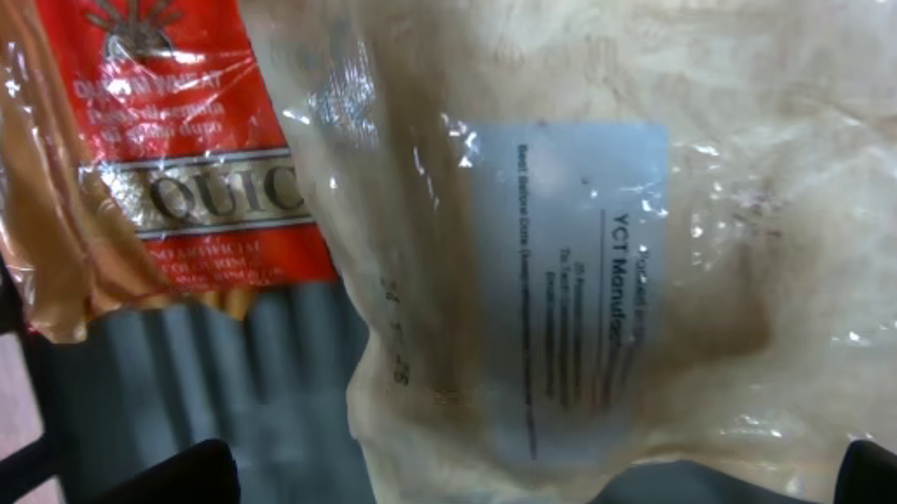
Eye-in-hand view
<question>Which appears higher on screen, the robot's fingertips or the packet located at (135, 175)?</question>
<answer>The packet located at (135, 175)</answer>
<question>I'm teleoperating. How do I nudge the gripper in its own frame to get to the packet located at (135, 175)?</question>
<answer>Left: 8.2 cm, up: 3.9 cm, forward: 4.4 cm</answer>
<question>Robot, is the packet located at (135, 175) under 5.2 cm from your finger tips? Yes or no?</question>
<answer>No</answer>
